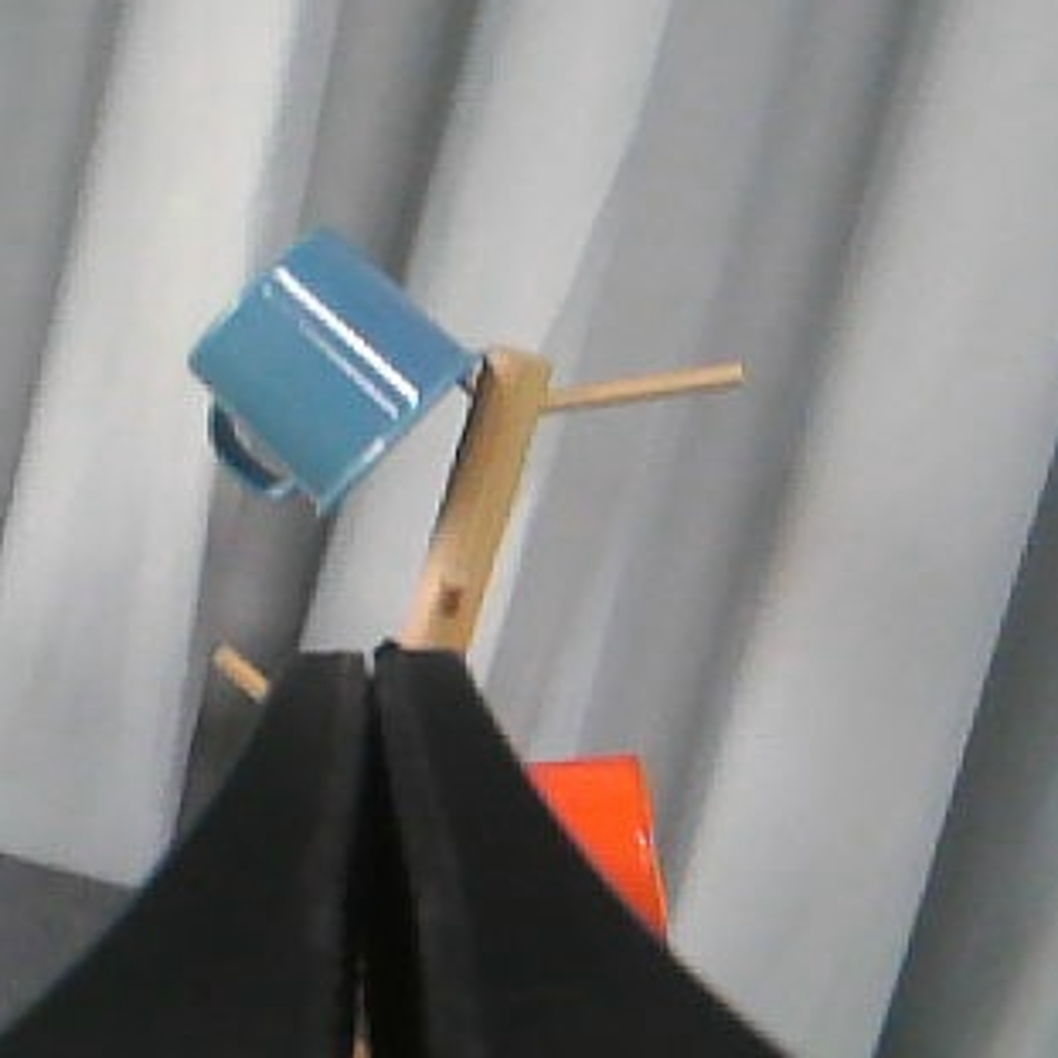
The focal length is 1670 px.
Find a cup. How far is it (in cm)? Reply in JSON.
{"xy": [324, 365], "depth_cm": 50.4}
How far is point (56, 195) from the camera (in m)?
0.699
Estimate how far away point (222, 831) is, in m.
0.089
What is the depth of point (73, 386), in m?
0.690
